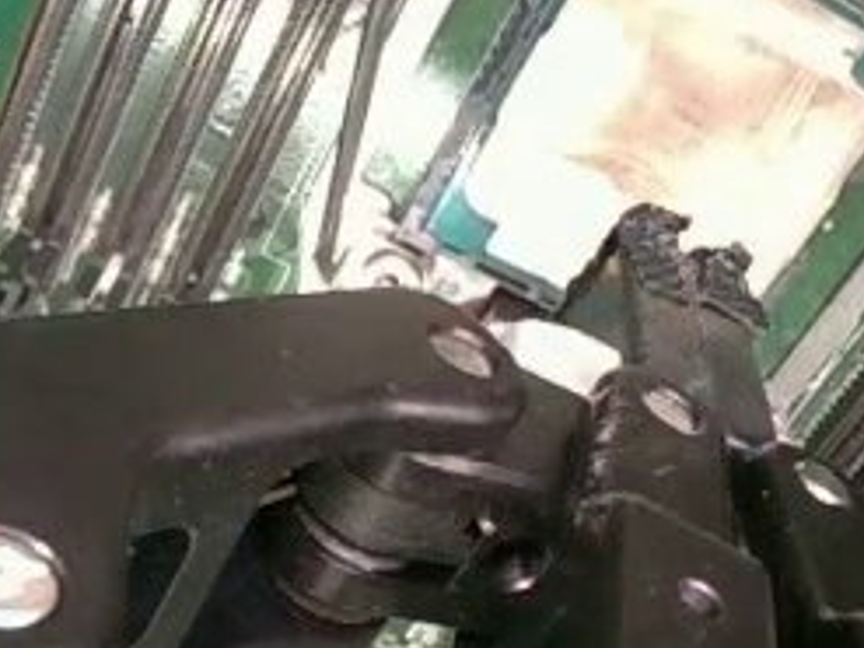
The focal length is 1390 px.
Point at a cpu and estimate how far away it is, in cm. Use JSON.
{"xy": [690, 92], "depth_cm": 17.2}
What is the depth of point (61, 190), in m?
0.184
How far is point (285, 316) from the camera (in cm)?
10.6
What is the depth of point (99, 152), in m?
0.182
